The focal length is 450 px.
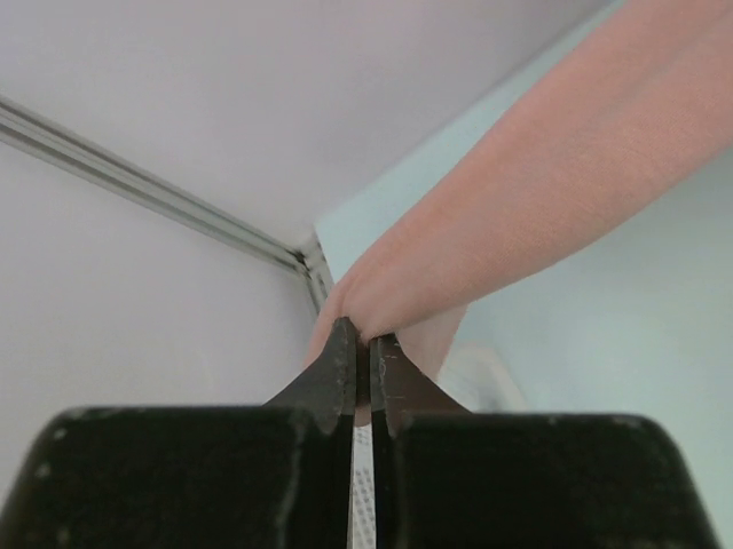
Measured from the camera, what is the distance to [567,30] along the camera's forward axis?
1.954ft

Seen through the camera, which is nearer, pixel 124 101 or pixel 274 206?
pixel 124 101

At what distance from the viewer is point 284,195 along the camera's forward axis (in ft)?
2.158

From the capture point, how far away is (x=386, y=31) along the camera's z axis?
50.4 centimetres

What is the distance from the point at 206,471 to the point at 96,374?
15.92 inches

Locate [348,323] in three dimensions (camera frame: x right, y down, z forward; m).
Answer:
(-0.006, 0.015, 0.137)

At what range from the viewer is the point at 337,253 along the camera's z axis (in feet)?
2.326

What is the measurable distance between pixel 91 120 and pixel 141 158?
0.223 ft

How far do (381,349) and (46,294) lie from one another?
37.3cm

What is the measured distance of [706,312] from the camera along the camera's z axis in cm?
42.8

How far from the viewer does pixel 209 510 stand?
2.9 cm

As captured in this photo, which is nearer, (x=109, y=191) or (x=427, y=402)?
(x=427, y=402)

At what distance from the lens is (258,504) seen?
0.098 ft

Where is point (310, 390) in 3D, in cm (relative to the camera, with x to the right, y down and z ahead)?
(-1.1, 2.3, 8.6)

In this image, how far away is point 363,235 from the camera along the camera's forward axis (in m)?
0.691

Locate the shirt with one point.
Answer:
(481, 246)

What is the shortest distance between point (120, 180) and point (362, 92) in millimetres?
307

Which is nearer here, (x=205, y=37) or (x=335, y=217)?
(x=205, y=37)
